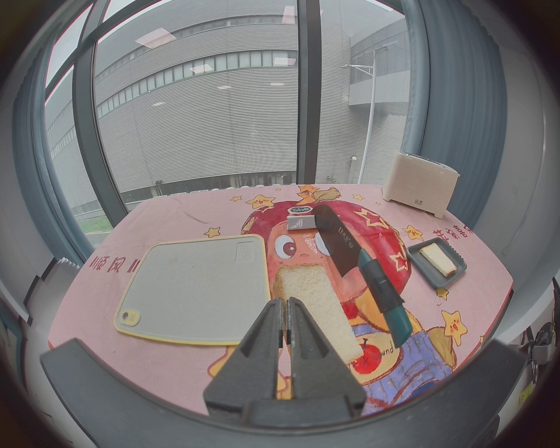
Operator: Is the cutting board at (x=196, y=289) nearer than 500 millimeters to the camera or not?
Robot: yes
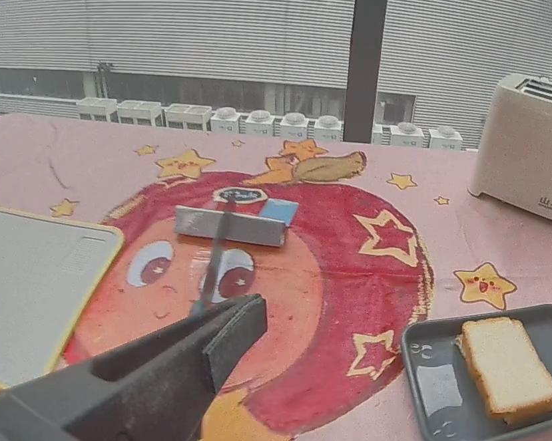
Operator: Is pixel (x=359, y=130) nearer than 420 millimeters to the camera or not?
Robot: no
